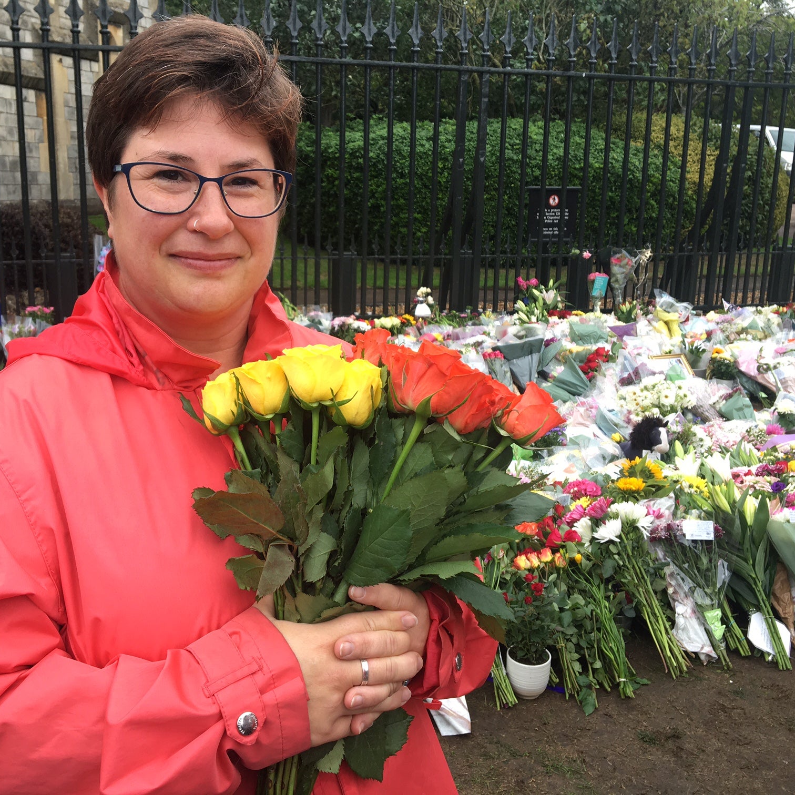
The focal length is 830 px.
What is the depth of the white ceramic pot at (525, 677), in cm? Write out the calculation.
Edges: (508, 650), (537, 697)
Real span: about 19.1 cm
Span in pixels = sqrt((537 - 508)^2 + (697 - 650)^2) = 55 px
Depth = focal length * real span / span in pixels = 830 * 19.1 / 55 = 288.2 cm
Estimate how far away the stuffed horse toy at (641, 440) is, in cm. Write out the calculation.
Edges: (620, 443), (669, 442)
Real span: about 24.2 cm
Span in pixels = sqrt((669 - 620)^2 + (443 - 442)^2) = 49 px
Depth = focal length * real span / span in pixels = 830 * 24.2 / 49 = 409.9 cm
